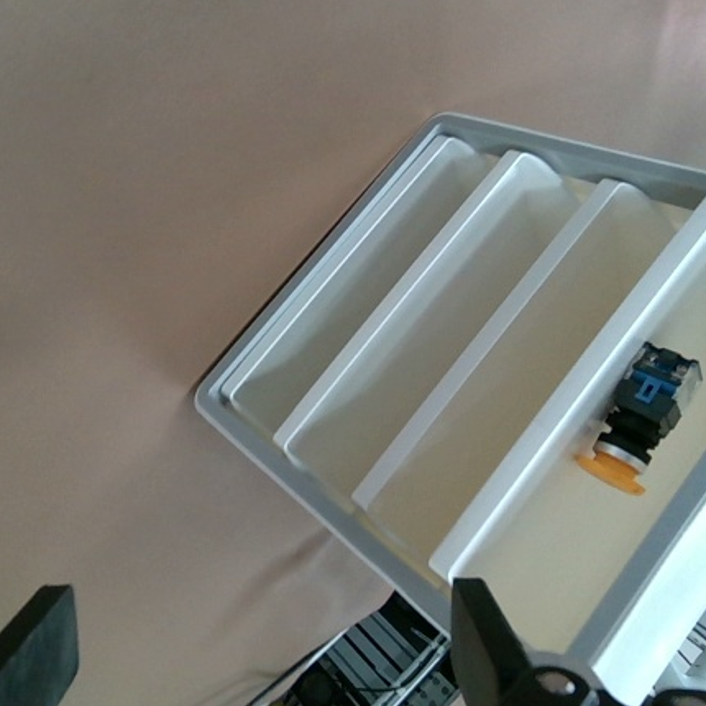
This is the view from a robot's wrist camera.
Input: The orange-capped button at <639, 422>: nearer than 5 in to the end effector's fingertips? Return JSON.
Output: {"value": false}
